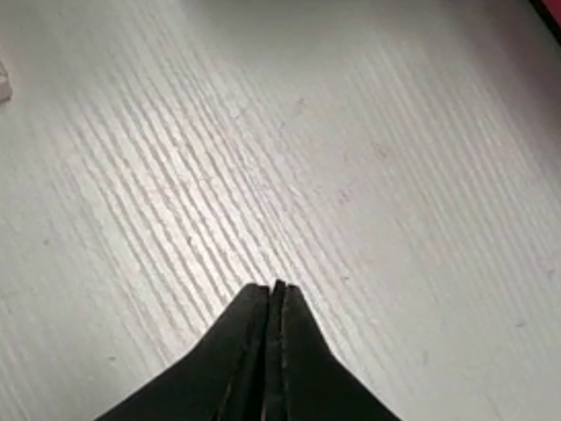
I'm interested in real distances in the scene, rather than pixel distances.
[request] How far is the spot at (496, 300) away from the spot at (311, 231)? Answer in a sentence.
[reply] Taking depth into account, the spot at (496, 300) and the spot at (311, 231) are 70 millimeters apart.
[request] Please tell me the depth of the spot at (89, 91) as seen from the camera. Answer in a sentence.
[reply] The spot at (89, 91) appears at a camera distance of 261 millimeters.
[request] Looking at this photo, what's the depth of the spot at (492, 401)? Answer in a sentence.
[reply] The camera's distance to the spot at (492, 401) comes out to 269 millimeters.
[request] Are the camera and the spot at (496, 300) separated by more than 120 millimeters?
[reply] yes
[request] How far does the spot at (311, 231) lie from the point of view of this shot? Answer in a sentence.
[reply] The z-distance from the camera to the spot at (311, 231) is 267 millimeters.
